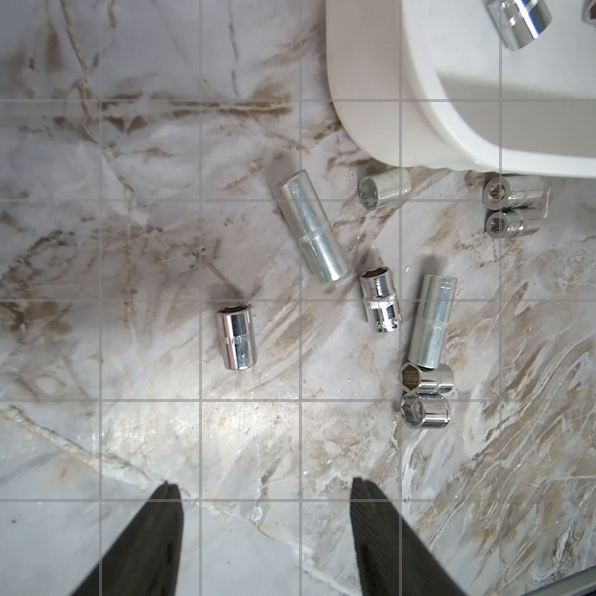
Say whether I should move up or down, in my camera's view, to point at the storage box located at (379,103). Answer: Up
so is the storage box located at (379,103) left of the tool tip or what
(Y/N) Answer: N
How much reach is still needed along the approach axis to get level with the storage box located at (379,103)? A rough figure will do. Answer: 72mm
